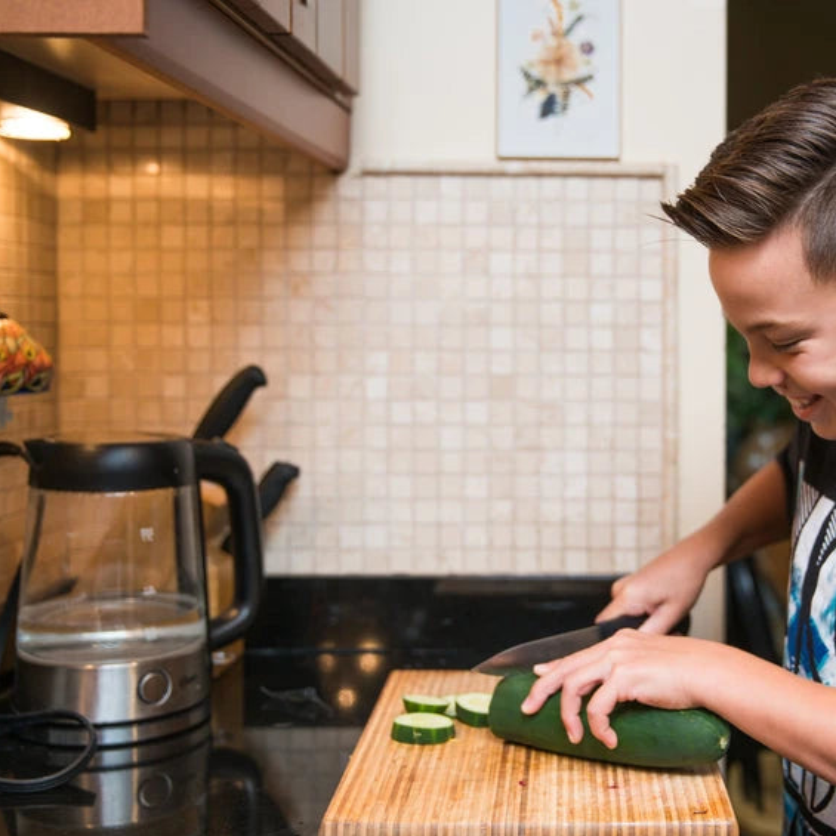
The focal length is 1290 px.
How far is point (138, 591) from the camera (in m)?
1.236
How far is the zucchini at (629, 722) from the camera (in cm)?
99.2
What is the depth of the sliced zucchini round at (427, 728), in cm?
109.6
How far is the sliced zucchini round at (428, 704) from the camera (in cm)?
117.2
